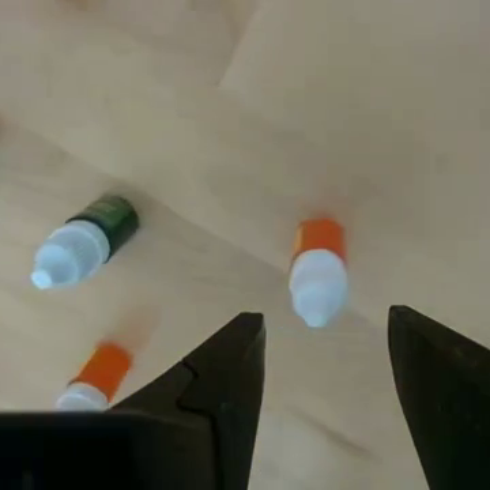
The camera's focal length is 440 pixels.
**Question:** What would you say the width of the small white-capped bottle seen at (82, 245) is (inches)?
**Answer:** 0.7 in.

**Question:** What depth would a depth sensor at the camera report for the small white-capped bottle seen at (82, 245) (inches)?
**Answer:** 5.3 in.

